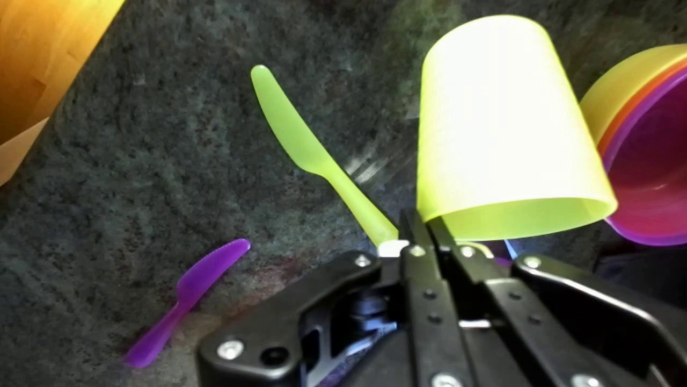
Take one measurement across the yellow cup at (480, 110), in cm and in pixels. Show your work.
Physical span: about 10.1 cm
Opposite edges: (450, 31), (529, 236)
Span in the image = sqrt((529 - 450)^2 + (236 - 31)^2) = 220 px
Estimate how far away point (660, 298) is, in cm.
35.1
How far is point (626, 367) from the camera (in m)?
0.098
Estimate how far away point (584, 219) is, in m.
0.162
